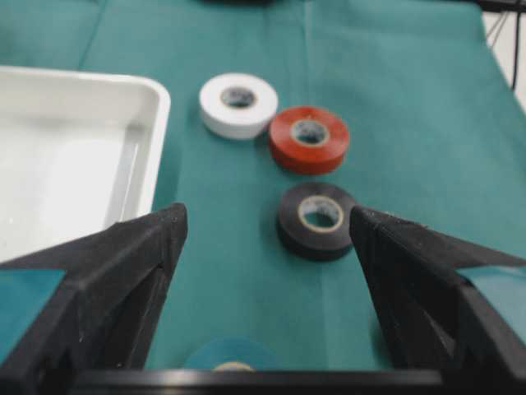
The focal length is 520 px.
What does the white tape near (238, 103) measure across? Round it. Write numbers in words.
seven centimetres

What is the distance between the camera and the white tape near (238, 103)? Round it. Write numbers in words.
fifty-three centimetres

